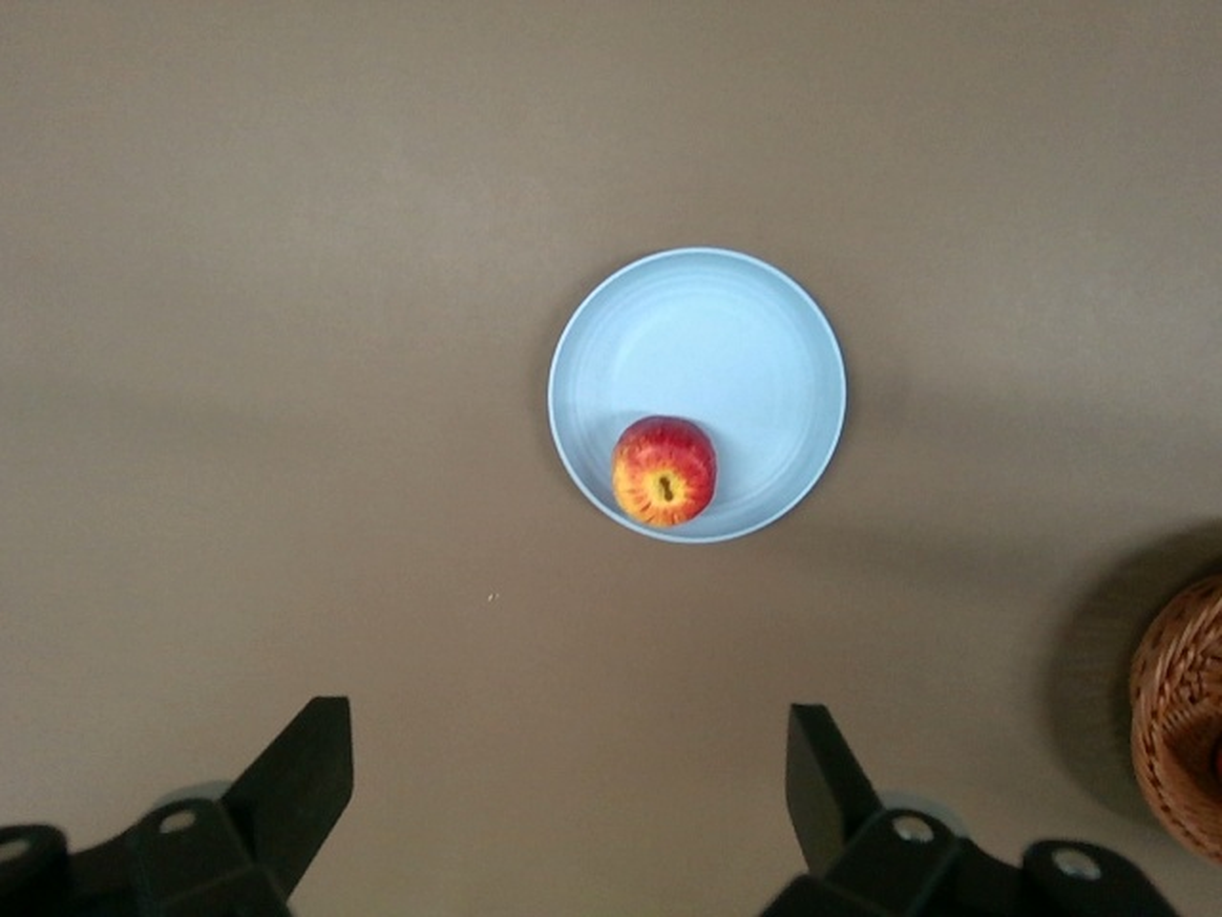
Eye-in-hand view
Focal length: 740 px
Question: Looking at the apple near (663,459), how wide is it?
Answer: 0.066 m

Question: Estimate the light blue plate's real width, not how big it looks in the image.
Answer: 0.199 m

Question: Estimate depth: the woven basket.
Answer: 0.469 m

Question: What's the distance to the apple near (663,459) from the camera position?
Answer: 0.467 m

